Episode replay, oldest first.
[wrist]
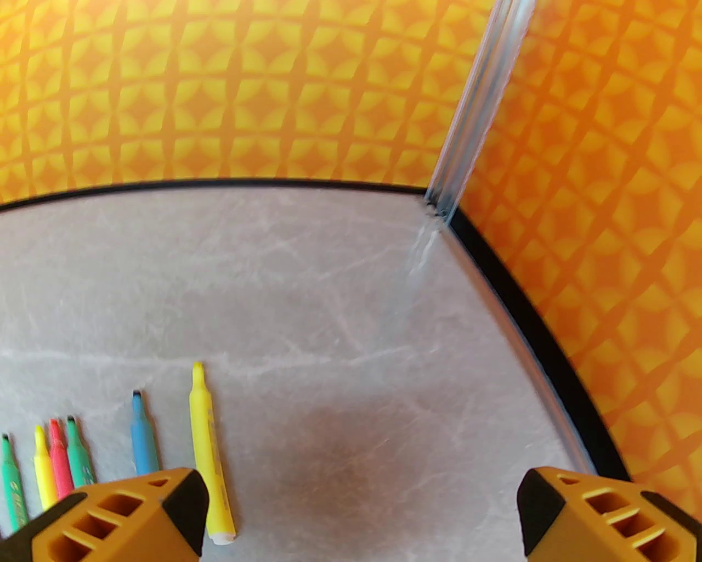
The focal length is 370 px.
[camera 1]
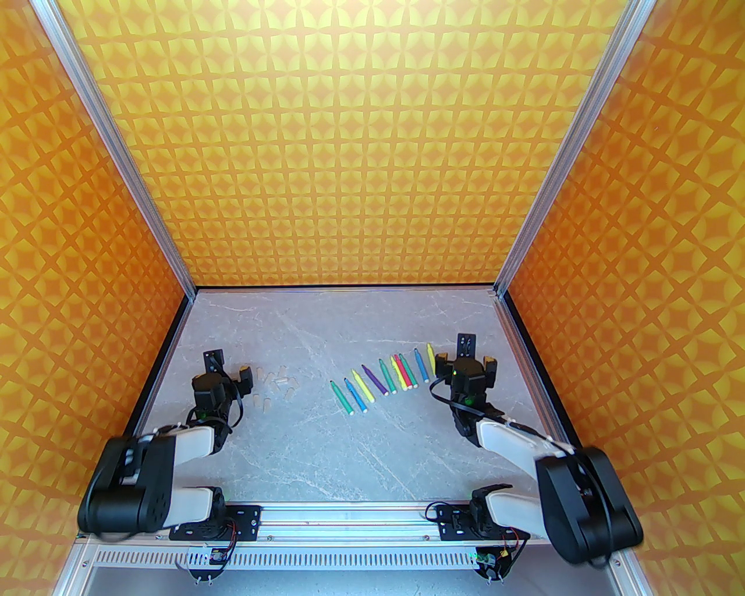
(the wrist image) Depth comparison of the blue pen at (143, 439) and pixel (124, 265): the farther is pixel (124, 265).
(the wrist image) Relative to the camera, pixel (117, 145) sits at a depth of 14 inches.
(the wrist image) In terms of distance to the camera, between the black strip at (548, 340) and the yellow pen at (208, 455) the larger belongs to the black strip.
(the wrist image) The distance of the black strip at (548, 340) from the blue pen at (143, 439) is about 15 inches.
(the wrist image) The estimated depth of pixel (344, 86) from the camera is 15 inches.
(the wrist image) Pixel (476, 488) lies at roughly 9 inches from the camera.
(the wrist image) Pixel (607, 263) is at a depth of 11 inches.
